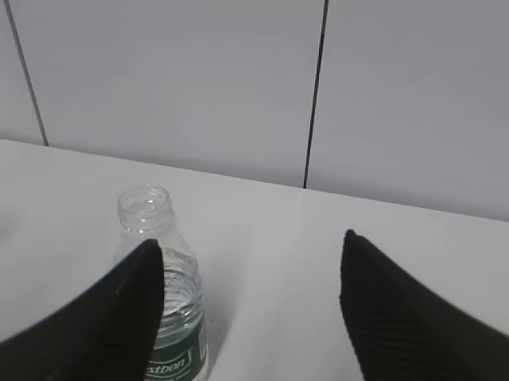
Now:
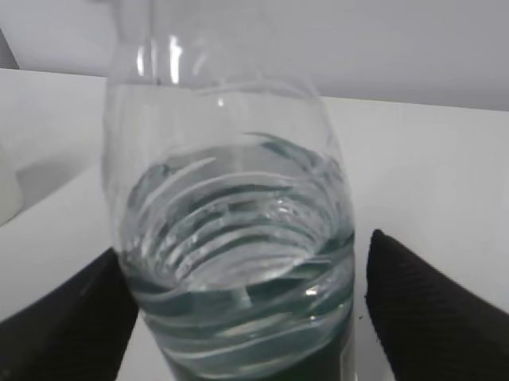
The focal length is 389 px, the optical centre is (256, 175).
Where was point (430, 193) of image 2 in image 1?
[251, 242]
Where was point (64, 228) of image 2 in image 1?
[1, 284]
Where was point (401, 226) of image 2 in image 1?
[234, 265]
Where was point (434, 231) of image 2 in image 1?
[251, 266]
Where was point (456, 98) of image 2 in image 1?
[271, 173]
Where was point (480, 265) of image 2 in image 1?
[270, 284]
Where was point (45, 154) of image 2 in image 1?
out of view
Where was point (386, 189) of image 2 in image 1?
[227, 241]
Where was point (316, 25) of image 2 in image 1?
[183, 121]
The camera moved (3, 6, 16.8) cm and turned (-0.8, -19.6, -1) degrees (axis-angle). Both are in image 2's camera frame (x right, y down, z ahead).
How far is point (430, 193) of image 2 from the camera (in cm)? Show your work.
In image 1: (251, 242)
Lens distortion: small
Corrected for the turn = (251, 242) rotated by (0.8, 19.6, 1) degrees = (388, 241)
Shift in y = 241 - 193 = 48 px
Pixels from centre = 241 - 175 = 66 px
Depth = (focal length * move down - pixels from centre * move ahead) / shift = (389 * 6 - 66 * 16.8) / 48 = (2334 - 1108.8) / 48 = 1225.2 / 48 = 25.5 cm
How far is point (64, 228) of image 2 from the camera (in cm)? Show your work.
In image 1: (1, 284)
Lens distortion: small
Corrected for the turn = (1, 284) rotated by (0.8, 19.6, 1) degrees = (161, 261)
Shift in x = 161 - 64 = 97 px
Pixels from centre = 161 - 256 = -95 px
Depth = (focal length * move right - pixels from centre * move ahead) / shift = (389 * 3 - (-95) * 16.8) / 97 = (1167 - (-1596)) / 97 = 2763 / 97 = 28.5 cm
